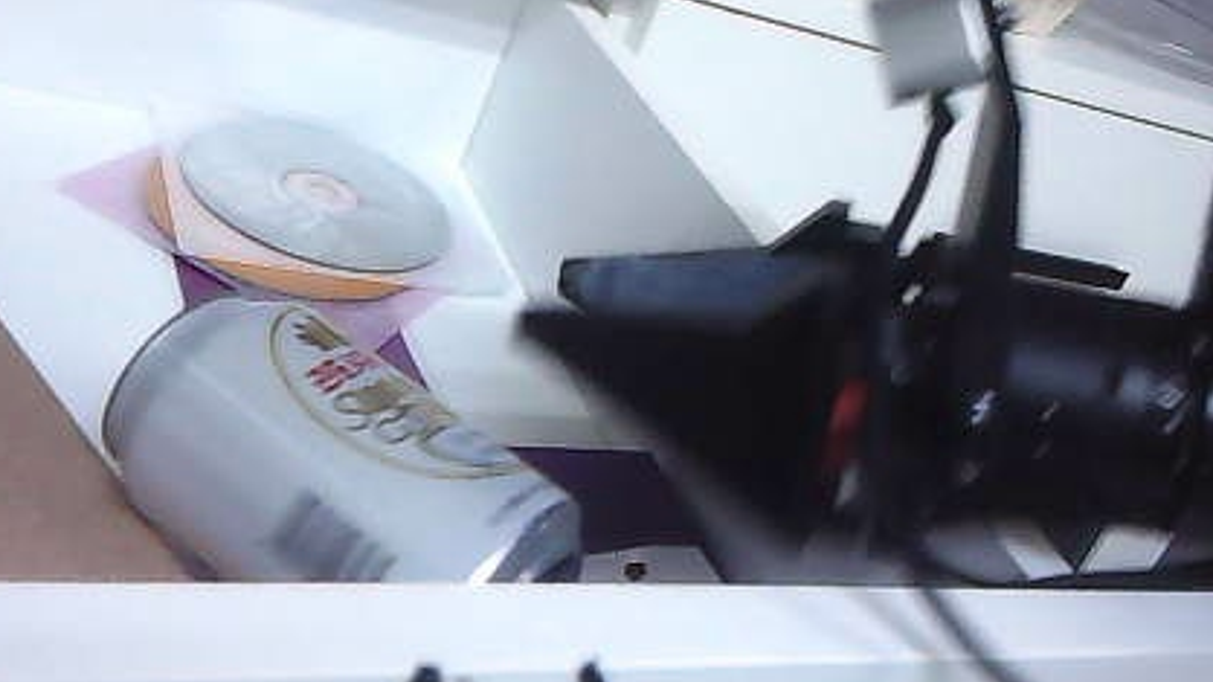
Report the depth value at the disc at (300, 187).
Roughly 23 in.
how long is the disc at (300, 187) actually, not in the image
Estimated 4 in.
